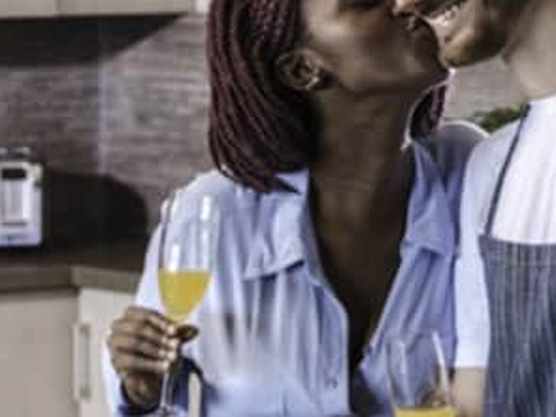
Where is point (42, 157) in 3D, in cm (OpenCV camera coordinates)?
(-58, -13, 747)

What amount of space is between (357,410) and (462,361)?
20cm

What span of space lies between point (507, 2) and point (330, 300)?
2.01 ft

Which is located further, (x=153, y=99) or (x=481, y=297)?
(x=153, y=99)

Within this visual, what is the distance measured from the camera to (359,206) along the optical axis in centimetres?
379

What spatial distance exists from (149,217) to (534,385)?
453cm

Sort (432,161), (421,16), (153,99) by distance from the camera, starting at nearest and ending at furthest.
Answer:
(421,16)
(432,161)
(153,99)

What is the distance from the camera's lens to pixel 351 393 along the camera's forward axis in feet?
11.9

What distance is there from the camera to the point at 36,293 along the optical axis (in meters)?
6.84

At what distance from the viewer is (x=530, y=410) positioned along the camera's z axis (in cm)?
328

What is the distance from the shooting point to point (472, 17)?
317 centimetres

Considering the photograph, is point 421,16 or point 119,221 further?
point 119,221

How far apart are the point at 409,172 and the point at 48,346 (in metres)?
3.17

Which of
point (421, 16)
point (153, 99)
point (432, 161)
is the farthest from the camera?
point (153, 99)

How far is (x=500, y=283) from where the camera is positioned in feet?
10.9

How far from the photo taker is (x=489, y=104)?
6614 millimetres

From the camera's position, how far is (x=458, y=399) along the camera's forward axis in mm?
3471

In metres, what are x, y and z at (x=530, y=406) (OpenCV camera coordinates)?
(0.28, 0.22, 3.29)

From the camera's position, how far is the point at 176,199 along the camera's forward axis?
3.71 meters

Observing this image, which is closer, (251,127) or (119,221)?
(251,127)

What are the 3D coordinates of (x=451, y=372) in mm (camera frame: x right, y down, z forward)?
(207, 196, 3593)

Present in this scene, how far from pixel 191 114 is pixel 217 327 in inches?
153

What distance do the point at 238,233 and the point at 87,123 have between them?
13.7ft
